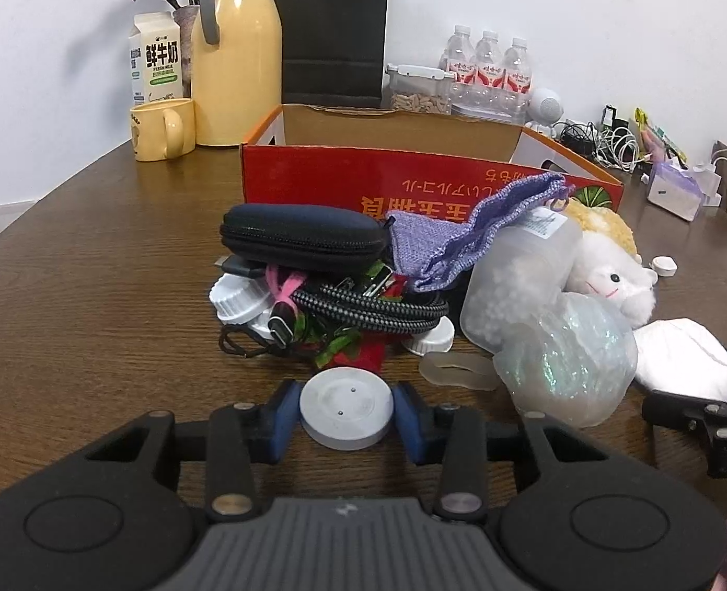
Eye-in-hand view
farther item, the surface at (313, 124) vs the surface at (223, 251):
surface at (313, 124)
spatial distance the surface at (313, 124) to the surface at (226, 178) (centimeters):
13.0
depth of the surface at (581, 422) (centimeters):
13.2
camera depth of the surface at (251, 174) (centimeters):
26.0
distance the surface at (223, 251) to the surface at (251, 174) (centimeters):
5.9
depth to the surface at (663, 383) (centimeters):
17.2
